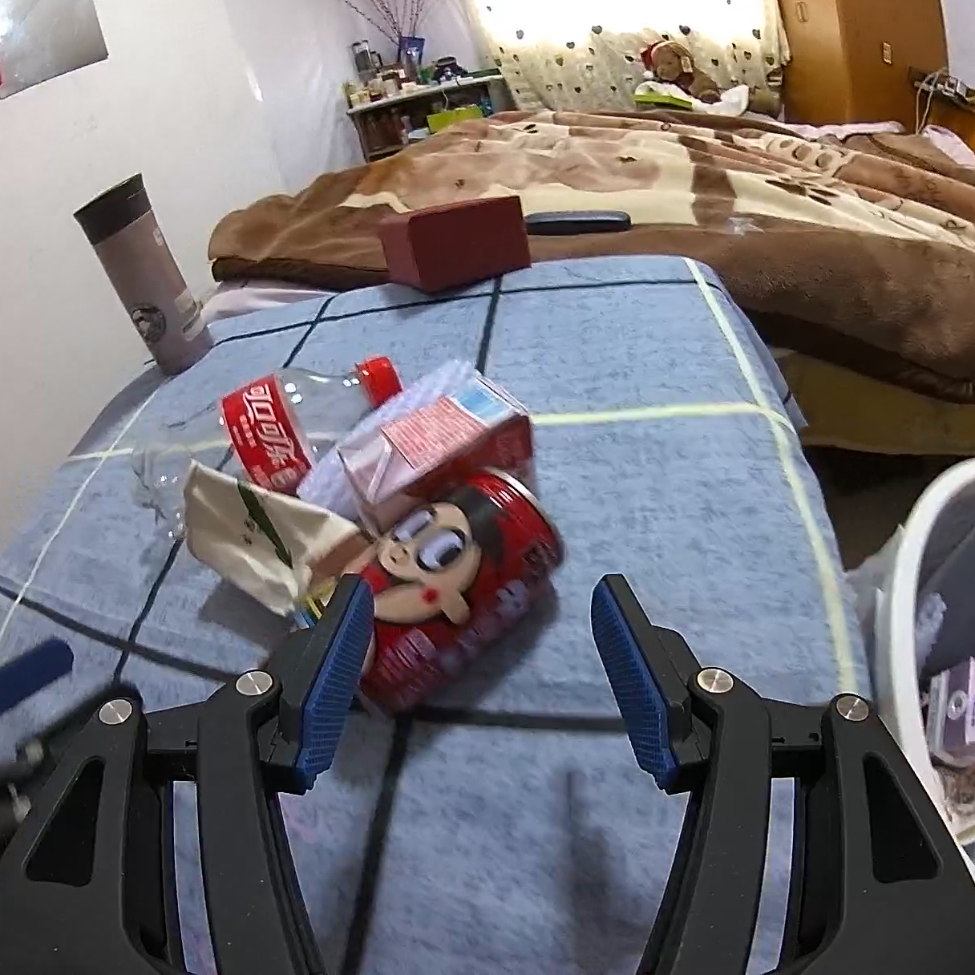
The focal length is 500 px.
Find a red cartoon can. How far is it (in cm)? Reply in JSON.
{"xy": [459, 568], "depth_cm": 14.6}
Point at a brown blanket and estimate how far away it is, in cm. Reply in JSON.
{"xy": [874, 256], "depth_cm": 39.9}
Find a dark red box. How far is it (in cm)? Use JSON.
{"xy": [451, 245], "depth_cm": 36.1}
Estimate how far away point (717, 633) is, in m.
0.154
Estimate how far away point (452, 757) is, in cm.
14.5
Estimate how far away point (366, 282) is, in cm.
55.5
